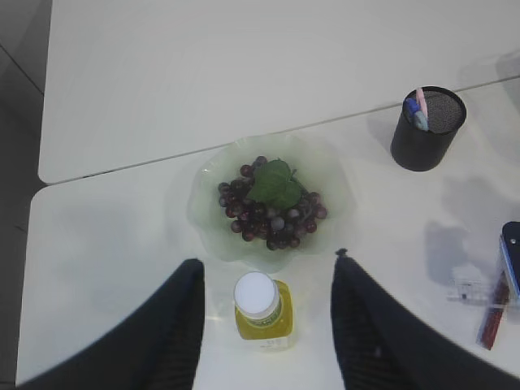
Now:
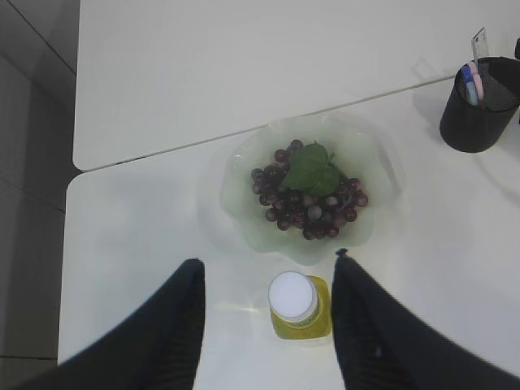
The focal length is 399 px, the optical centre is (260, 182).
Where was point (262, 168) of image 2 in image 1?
[229, 182]
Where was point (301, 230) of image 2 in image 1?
[264, 241]
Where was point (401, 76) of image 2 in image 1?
[357, 101]
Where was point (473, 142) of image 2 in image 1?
[420, 161]
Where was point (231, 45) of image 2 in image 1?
[200, 67]
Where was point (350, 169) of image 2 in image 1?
[311, 184]
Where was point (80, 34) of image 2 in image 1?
[50, 51]
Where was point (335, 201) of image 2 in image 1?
[296, 214]
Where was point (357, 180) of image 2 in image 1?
[317, 194]
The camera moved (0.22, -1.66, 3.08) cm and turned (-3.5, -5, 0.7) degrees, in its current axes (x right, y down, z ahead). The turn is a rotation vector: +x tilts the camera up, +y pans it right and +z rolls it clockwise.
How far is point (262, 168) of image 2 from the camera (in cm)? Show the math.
Match in image 1: (229, 182)
Lens distortion: small
With the camera's turn undone = (229, 182) rotated by (3.5, 5, -0.7) degrees = (264, 158)
Shift in y = 158 − 168 = -10 px
Pixels from centre = 158 − 182 = -24 px
Depth = (focal length × move down − pixels from centre × move ahead) / shift = (399 × (-1.66) − (-24) × 3.08) / (-10) = (-662.34 − (-73.92)) / (-10) = -588.42 / (-10) = 58.8 cm
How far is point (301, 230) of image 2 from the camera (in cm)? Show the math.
Match in image 1: (264, 241)
Lens distortion: small
With the camera's turn undone = (264, 241) rotated by (3.5, 5, -0.7) degrees = (299, 216)
Shift in y = 216 − 230 = -14 px
Pixels from centre = 216 − 182 = 34 px
Depth = (focal length × move down − pixels from centre × move ahead) / shift = (399 × (-1.66) − 34 × 3.08) / (-14) = (-662.34 − 104.72) / (-14) = -767.06 / (-14) = 54.8 cm
